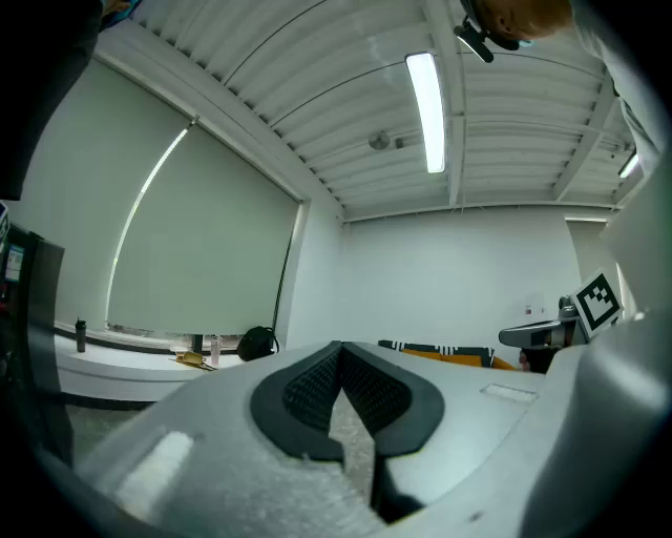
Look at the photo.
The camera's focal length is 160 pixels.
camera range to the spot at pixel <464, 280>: 1.86 metres
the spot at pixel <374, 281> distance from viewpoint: 2.51 metres
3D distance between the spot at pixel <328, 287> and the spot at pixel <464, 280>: 2.04 metres
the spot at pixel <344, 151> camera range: 1.70 metres
